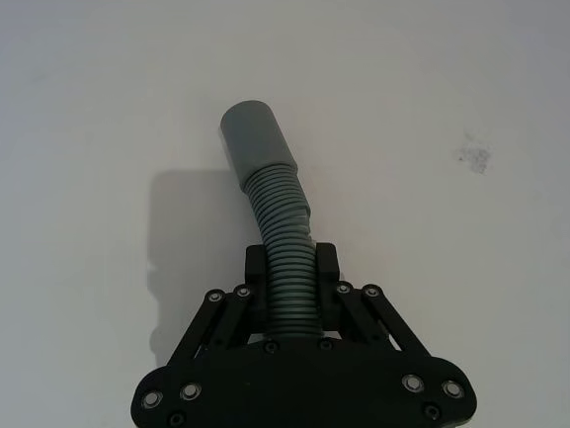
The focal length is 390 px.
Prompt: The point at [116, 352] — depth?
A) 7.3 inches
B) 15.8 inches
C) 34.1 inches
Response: A)

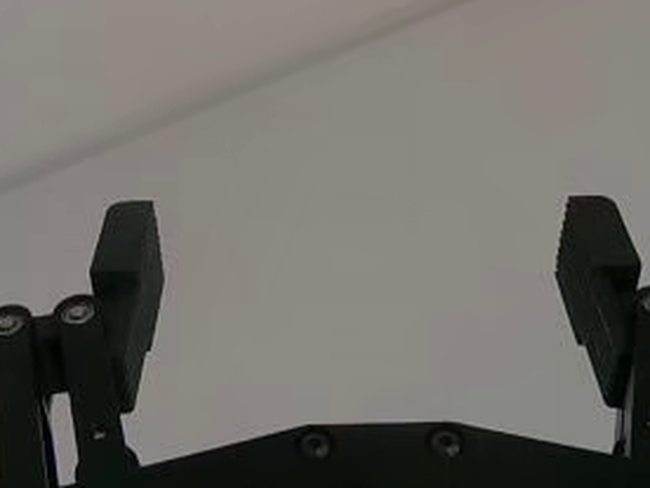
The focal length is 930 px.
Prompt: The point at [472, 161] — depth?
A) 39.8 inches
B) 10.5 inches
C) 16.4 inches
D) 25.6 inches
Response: C)

